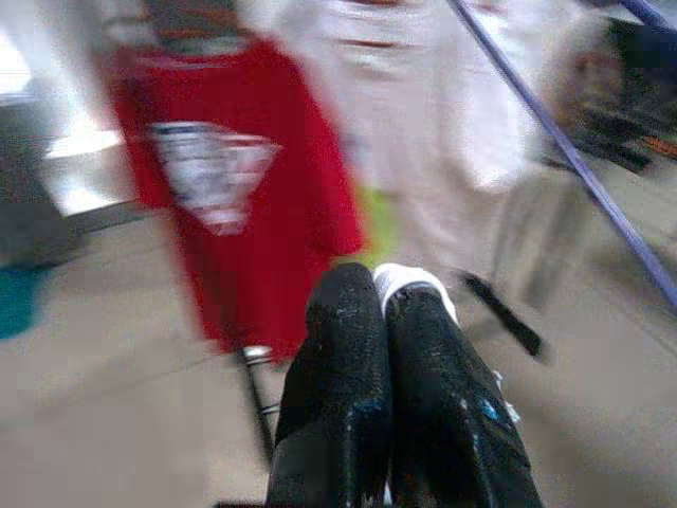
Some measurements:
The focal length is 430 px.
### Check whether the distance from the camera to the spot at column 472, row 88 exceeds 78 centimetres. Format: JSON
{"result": false}

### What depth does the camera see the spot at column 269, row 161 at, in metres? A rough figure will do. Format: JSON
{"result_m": 0.56}

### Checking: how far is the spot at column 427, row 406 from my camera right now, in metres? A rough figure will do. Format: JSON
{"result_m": 0.06}

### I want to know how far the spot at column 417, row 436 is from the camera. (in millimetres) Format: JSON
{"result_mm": 61}

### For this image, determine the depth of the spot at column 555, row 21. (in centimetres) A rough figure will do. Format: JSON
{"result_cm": 56}

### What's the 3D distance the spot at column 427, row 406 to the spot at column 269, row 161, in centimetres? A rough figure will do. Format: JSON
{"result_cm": 53}

